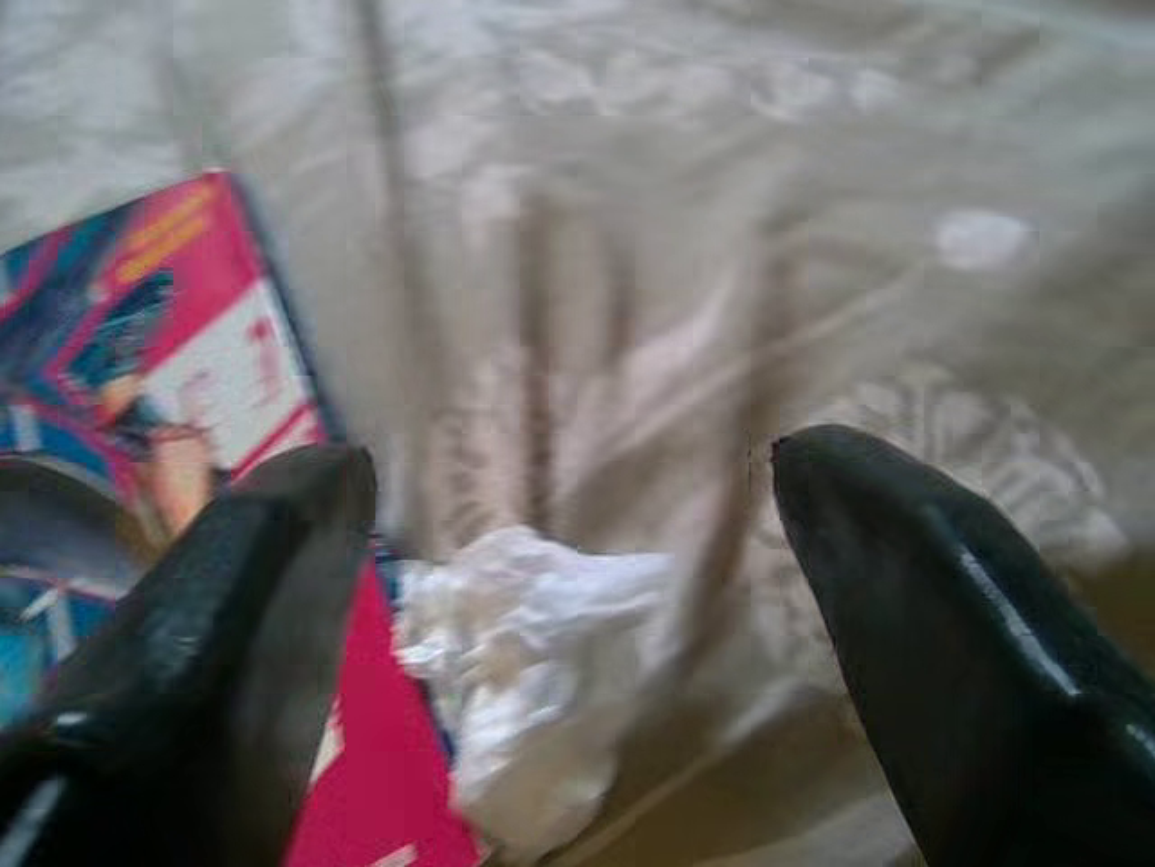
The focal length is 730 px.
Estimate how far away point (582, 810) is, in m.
0.130
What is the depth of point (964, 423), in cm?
16.9
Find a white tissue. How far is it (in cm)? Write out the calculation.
Position in the image: (527, 636)
Edges: (408, 671), (634, 716)
Span in pixels = sqrt((634 - 408)^2 + (716 - 671)^2) = 230 px
Physical span: about 4.6 cm
Depth = focal length * physical span / span in pixels = 730 * 4.6 / 230 = 14.6 cm
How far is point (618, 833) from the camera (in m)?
0.148
